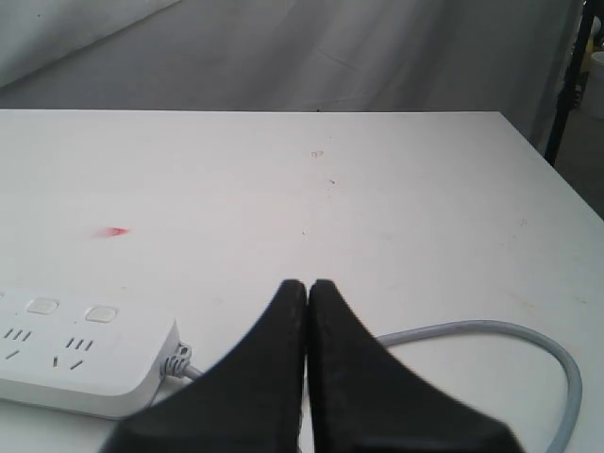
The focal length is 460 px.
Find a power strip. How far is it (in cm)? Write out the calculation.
Location: (76, 356)
Endpoints: (76, 411), (91, 302)
Apparent span = √((91 − 76)² + (411 − 302)²) = 110 px
Real span ≈ 6.9 cm
Depth = focal length × real span / apparent span = 460 × 6.9 / 110 = 28.9 cm
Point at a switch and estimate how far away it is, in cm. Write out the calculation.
Location: (99, 313)
Endpoints: (87, 314), (116, 314)
Apparent span = 116 − 87 = 29 px
Real span ≈ 1.9 cm
Depth = focal length × real span / apparent span = 460 × 1.9 / 29 = 30.1 cm
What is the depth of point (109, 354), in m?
0.289
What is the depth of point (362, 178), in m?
0.528
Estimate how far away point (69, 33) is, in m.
0.861
